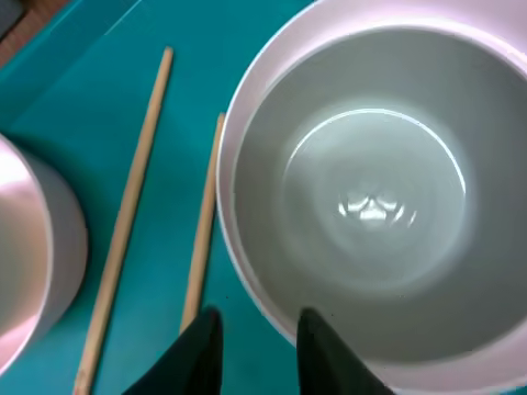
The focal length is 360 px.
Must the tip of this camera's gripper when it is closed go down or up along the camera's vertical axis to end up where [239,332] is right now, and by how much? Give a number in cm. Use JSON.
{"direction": "down", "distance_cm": 3.4}

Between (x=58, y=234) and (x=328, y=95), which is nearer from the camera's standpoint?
(x=58, y=234)

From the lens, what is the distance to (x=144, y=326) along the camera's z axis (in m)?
0.18

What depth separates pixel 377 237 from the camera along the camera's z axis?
6.71 inches

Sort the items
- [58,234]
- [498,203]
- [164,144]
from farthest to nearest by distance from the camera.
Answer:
[164,144] → [498,203] → [58,234]

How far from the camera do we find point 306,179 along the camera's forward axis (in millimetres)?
174

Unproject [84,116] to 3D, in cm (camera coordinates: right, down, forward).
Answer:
(-9.7, -4.4, 19.0)

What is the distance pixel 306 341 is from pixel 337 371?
1.6 centimetres

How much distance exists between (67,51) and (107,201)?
8.4 centimetres

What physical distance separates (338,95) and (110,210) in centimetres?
13.1

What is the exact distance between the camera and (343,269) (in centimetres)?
17.0

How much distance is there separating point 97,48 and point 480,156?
7.97 inches

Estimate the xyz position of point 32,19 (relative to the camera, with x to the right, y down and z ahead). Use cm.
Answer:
(-13.0, -10.1, 19.6)

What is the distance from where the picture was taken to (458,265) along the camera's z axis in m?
0.16

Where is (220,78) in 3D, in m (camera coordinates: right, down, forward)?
(-0.023, -0.062, 0.184)

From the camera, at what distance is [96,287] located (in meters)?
0.18

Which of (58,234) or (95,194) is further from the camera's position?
(95,194)

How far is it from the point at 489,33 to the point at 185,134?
0.15m

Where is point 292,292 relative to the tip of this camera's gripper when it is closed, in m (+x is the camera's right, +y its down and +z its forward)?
(0.015, 0.008, 0.066)

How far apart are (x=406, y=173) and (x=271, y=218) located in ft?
0.22

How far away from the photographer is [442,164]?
17.1cm

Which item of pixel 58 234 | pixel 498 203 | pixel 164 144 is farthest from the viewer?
pixel 164 144

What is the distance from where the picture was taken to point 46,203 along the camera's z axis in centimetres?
13.5

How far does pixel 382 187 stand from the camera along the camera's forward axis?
172 mm

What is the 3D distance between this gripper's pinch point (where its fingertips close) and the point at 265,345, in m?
0.09

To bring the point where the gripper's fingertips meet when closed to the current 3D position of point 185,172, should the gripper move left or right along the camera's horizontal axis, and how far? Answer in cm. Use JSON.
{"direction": "left", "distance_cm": 3.8}
